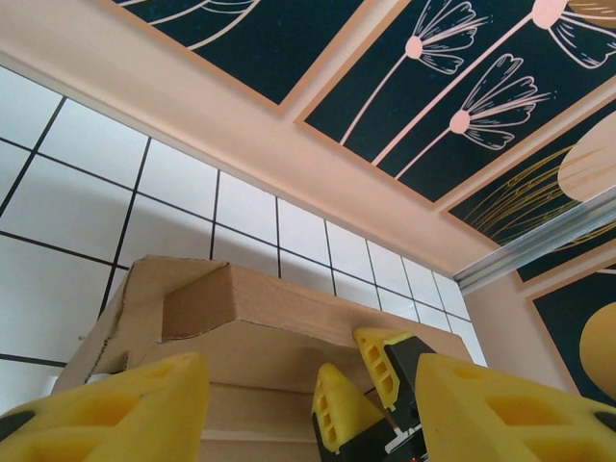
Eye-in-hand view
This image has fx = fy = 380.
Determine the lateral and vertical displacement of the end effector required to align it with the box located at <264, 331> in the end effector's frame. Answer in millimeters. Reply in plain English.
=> Shift 29 mm to the left and 92 mm down.
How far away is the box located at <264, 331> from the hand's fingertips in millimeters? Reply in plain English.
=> I estimate 154 mm.
